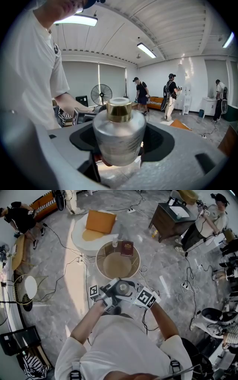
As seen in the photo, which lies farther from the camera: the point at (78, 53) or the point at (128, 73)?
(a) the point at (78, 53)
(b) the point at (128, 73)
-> b
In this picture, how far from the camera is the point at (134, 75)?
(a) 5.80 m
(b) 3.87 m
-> b
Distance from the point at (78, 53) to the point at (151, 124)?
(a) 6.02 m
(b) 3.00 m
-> b
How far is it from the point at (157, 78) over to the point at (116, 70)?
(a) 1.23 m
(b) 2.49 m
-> b
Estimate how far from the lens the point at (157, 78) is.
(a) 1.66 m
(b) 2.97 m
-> b
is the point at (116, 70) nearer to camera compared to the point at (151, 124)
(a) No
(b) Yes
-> a
